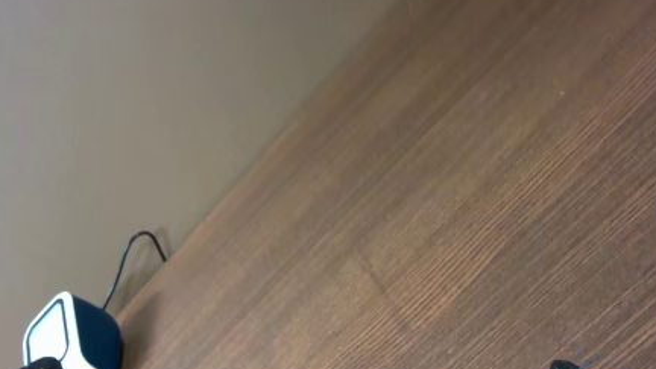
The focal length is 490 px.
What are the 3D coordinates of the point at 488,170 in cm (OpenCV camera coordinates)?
(10.3, -0.9, 32.3)

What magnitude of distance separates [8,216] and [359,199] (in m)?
0.430

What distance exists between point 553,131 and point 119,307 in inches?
21.72

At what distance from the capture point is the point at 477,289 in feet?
0.889

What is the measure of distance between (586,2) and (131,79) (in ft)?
1.478

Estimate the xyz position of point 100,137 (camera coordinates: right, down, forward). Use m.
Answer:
(-0.264, -0.055, 0.562)

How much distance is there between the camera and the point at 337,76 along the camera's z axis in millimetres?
593

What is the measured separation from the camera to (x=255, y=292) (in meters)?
0.424

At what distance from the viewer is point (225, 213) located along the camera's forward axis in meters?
0.581

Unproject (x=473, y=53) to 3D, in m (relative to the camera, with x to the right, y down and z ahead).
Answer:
(0.121, -0.109, 0.421)

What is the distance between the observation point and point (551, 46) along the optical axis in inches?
14.03

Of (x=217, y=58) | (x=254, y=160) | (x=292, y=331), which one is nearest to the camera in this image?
(x=292, y=331)

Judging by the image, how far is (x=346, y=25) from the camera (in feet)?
1.991

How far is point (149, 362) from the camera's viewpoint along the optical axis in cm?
48.1

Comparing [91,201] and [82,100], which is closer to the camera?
[82,100]

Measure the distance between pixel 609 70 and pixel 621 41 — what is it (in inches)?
0.93

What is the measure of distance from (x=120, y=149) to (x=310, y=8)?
0.918ft

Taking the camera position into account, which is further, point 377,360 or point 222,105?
point 222,105

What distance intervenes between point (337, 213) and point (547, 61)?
19.1 centimetres

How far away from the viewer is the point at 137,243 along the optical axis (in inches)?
24.14

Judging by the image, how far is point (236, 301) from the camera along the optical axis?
0.439 meters

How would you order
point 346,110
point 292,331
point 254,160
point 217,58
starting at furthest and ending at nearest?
point 254,160, point 217,58, point 346,110, point 292,331

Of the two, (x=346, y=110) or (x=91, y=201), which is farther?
(x=91, y=201)
